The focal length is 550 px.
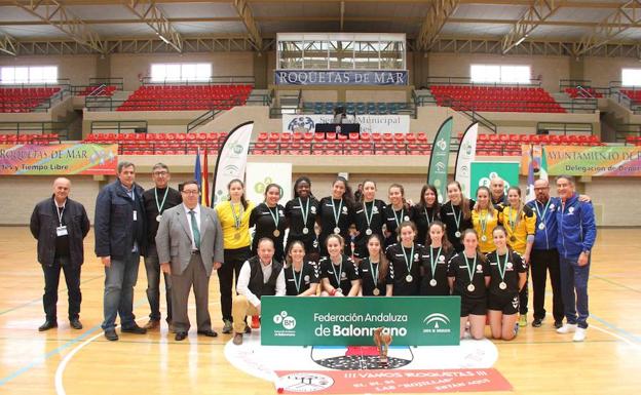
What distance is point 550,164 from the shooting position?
58.9 feet

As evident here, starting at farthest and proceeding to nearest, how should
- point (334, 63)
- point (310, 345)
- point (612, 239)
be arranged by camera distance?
point (334, 63) > point (612, 239) > point (310, 345)

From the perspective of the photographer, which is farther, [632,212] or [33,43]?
[33,43]

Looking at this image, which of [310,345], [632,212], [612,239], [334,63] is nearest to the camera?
[310,345]

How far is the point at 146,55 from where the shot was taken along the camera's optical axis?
93.5 feet

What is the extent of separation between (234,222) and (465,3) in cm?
1807

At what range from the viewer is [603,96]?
27.7 meters

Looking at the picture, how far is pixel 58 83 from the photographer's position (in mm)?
28906

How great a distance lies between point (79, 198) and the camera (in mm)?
18938

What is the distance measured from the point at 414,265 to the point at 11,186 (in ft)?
59.2

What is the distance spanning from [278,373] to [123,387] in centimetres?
128

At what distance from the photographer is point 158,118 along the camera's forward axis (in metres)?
24.2

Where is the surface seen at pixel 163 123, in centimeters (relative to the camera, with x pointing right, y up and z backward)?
(-699, 330, -2431)

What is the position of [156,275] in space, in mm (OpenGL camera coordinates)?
(-1869, -891, -6219)

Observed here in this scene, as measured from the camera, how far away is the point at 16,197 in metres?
19.5

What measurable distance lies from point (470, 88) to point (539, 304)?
22.0 m

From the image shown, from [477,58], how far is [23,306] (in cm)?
2557

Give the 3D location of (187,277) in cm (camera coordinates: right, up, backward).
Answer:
(-142, -85, -580)

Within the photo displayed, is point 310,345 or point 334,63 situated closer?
point 310,345

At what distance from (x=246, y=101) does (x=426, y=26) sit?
8.62 m

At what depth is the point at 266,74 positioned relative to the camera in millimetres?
28344

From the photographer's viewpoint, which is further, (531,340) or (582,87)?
(582,87)

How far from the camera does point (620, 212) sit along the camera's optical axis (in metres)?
19.2
